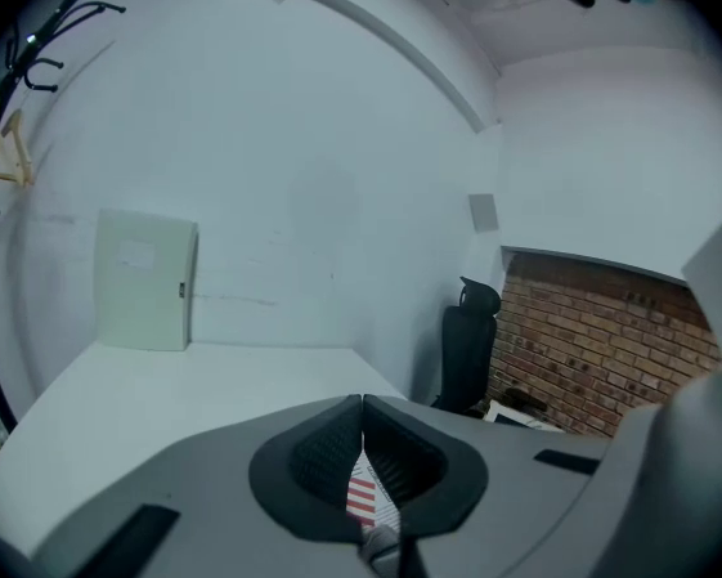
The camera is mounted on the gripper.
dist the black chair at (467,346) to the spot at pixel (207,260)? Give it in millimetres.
Approximately 1061 millimetres.
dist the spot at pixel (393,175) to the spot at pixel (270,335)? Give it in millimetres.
Approximately 726 millimetres.
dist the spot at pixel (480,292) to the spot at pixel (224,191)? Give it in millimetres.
Approximately 1071 millimetres.
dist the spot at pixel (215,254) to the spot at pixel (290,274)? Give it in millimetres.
Approximately 217 millimetres.
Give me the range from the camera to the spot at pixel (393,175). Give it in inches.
Approximately 27.7 inches.
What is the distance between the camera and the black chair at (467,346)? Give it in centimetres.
Approximately 84.2 centimetres.
